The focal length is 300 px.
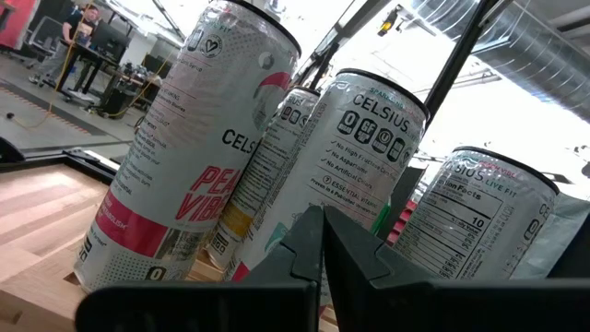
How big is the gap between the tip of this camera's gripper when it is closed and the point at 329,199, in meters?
0.030

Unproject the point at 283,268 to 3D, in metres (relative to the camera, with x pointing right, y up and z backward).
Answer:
(-0.003, -0.021, -0.062)

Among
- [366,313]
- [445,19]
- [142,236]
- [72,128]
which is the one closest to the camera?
[366,313]

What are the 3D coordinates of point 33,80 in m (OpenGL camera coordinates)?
(-4.077, 1.361, -4.579)

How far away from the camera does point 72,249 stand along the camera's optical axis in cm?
42.7

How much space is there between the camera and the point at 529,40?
225.5 cm

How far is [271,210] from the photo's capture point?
15.2cm

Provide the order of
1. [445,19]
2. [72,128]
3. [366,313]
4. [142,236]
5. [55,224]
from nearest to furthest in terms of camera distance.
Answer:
[366,313], [142,236], [55,224], [445,19], [72,128]

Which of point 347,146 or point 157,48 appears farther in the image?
point 157,48

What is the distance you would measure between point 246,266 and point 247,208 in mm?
37

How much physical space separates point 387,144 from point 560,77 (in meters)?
3.214

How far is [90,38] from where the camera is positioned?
15.387 ft

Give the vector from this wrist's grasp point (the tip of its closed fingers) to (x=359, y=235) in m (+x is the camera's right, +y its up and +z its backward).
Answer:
(0.007, 0.001, 0.031)

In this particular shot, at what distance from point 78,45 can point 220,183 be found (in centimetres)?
587.3

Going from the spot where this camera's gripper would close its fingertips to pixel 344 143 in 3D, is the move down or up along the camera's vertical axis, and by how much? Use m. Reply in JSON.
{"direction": "up", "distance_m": 0.031}

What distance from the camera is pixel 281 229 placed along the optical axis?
0.147 metres

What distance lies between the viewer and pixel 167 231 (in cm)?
13.9

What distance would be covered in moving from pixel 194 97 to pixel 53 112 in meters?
4.957

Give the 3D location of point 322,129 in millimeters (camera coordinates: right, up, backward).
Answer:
(12, 19, -145)

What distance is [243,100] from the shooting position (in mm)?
140

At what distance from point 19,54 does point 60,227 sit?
6074 millimetres

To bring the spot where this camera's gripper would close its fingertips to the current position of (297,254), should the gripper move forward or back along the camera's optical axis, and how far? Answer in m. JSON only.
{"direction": "back", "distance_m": 0.041}

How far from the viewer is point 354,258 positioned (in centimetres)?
6.7

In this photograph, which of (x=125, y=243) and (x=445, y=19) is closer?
(x=125, y=243)

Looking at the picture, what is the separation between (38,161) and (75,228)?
235 mm

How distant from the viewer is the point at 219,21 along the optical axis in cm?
13.3

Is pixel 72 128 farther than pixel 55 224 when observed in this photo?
Yes
